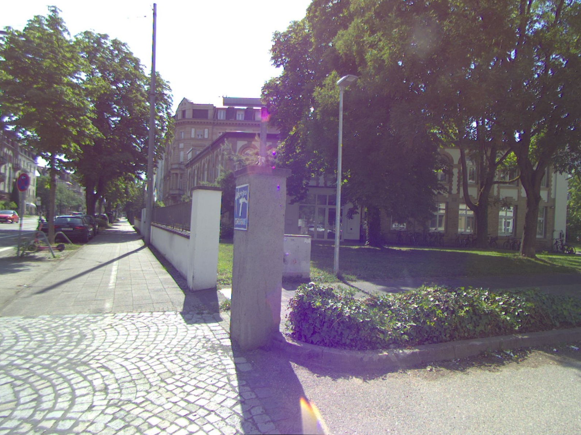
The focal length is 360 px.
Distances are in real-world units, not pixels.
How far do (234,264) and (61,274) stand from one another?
5.94 m

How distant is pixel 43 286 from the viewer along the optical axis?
666cm

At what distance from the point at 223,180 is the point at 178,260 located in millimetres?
13863

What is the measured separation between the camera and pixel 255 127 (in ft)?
13.7

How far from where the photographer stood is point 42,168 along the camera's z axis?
13858 millimetres

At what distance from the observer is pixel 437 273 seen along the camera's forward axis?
9.77 m

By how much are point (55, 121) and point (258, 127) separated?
1273cm

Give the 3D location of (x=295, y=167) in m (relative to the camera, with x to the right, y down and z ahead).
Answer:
(0.26, -2.70, 20.22)

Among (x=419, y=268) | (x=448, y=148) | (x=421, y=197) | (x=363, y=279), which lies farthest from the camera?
(x=448, y=148)

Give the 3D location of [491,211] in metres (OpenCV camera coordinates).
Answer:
(15.11, -0.41, 27.24)

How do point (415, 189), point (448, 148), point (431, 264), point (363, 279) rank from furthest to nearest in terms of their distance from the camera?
point (448, 148)
point (415, 189)
point (431, 264)
point (363, 279)

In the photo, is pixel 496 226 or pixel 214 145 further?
pixel 214 145

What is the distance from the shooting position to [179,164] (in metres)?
55.3

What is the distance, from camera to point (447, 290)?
7.54 m

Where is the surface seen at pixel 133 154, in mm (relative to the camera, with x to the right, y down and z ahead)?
(-13172, -5081, 29641)

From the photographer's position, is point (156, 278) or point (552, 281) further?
point (552, 281)

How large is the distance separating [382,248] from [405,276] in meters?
7.59

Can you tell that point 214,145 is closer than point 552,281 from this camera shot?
No

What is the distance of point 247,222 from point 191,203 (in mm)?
3217

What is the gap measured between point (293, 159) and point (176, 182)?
38.8 m

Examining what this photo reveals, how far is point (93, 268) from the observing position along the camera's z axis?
9.14m

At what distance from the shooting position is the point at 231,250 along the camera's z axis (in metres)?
4.22

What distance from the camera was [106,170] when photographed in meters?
24.8
